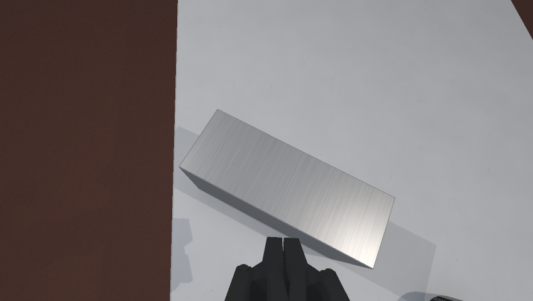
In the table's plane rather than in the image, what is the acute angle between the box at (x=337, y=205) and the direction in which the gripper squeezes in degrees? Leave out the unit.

24

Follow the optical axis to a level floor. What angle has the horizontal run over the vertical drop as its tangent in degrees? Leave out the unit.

20

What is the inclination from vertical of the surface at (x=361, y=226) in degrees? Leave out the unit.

90

